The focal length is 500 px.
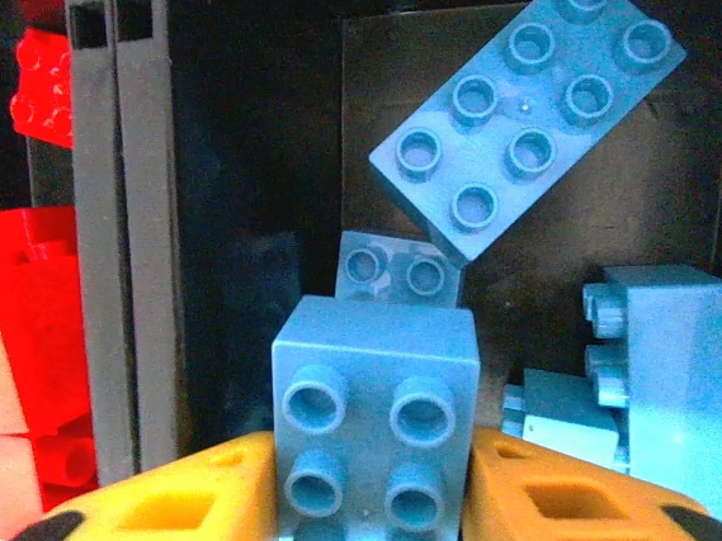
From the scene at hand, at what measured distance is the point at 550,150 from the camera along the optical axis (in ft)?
0.325

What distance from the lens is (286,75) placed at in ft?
0.357

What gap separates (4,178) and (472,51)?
16.3 centimetres

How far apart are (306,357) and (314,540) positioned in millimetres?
33

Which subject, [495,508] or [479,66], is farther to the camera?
[479,66]

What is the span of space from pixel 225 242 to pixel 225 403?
3.0 cm

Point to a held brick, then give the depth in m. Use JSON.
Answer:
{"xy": [378, 446], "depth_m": 0.081}

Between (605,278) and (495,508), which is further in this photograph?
(605,278)

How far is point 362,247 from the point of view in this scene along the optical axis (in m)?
0.124

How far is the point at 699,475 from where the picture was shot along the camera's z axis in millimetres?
101

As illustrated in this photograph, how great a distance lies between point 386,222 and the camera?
142 millimetres

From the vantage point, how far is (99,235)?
8.2cm

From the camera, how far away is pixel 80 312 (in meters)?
0.125

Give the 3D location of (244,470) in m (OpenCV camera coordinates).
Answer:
(-0.017, 0.030, 0.074)

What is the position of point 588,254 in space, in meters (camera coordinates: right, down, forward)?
(0.060, -0.004, 0.130)

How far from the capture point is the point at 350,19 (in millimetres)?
136

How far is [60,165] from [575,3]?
0.170m

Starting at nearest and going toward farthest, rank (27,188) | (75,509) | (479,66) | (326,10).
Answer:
(75,509) → (479,66) → (326,10) → (27,188)
